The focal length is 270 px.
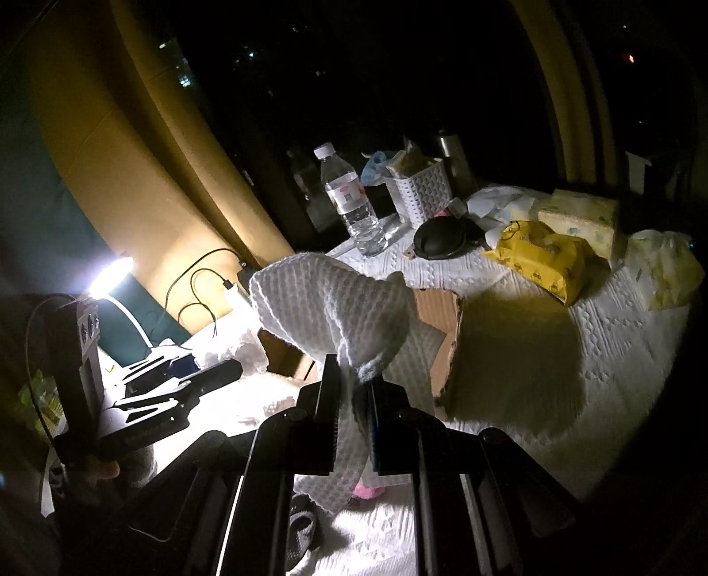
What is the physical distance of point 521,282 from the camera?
32.2 centimetres

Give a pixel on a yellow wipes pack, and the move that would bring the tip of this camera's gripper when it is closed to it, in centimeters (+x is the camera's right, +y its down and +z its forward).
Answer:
(544, 259), offset (23.3, -7.3, 14.0)

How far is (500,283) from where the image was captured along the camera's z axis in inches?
13.29

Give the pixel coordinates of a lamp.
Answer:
[110, 276]

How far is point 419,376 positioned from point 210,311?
1.686 feet

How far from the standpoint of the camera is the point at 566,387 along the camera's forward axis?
0.200 meters

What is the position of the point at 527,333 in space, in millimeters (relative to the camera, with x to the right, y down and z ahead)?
(205, 51, 268)

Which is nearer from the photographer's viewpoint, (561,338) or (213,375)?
(213,375)

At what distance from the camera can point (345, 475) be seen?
0.386ft

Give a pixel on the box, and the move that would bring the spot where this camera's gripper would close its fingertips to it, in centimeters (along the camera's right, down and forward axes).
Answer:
(436, 310), offset (9.8, -1.3, 17.6)

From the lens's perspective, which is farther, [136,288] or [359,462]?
[136,288]

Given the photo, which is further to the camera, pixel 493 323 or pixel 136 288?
pixel 136 288

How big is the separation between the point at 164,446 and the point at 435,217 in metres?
0.618

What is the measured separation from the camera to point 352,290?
0.439 feet

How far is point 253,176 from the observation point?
0.492m

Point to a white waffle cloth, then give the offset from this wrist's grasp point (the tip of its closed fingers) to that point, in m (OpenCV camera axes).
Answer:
(327, 305), offset (-0.012, -0.029, 0.002)

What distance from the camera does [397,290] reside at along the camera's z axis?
5.49 inches

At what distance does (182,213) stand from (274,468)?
1.555 feet

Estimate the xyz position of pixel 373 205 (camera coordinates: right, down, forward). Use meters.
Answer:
(0.056, -0.206, 0.650)

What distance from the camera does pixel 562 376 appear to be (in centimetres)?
21.1

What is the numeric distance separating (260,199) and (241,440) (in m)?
0.526
